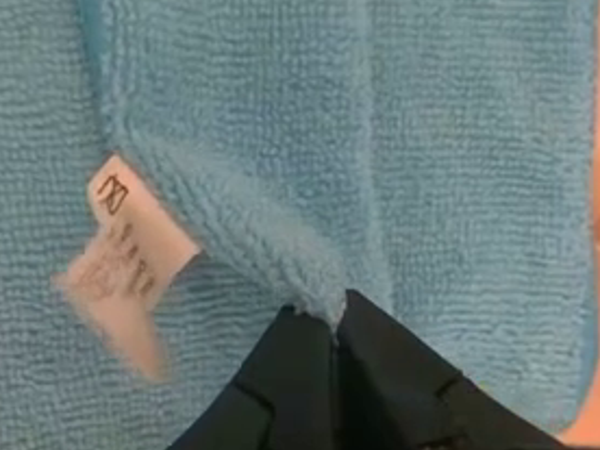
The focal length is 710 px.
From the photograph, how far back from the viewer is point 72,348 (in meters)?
0.12

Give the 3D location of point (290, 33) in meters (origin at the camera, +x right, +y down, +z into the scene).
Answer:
(-0.002, -0.035, 0.127)

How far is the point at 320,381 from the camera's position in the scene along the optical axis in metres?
0.08

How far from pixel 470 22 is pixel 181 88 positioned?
0.197 feet

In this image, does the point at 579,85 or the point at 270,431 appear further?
the point at 579,85

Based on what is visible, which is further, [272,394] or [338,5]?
[338,5]

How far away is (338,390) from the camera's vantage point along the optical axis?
0.282 feet

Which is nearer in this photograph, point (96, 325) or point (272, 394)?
point (272, 394)

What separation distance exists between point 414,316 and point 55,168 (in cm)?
7.6

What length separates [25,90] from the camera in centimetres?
11.6

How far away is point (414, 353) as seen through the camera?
0.276 ft

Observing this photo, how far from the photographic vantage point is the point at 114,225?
12.3cm

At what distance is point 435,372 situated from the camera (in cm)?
7.9

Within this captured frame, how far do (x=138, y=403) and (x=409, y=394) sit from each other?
0.07 m

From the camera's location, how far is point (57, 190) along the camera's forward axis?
0.12 meters

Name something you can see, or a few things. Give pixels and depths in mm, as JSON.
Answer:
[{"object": "white label", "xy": [125, 264], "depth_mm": 125}]

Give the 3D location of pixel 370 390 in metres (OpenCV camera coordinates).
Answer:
(0.007, 0.017, 0.076)

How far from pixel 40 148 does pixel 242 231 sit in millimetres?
38
